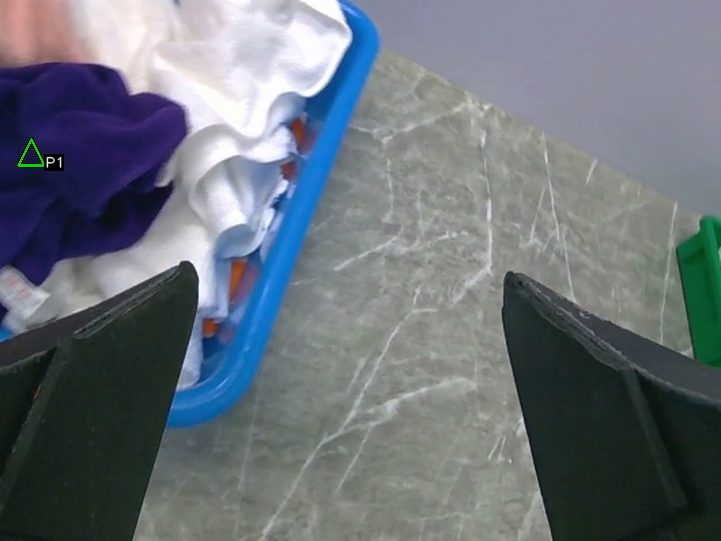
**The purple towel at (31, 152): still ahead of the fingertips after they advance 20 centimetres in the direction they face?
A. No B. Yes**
A

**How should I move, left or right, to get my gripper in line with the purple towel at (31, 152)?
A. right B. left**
B

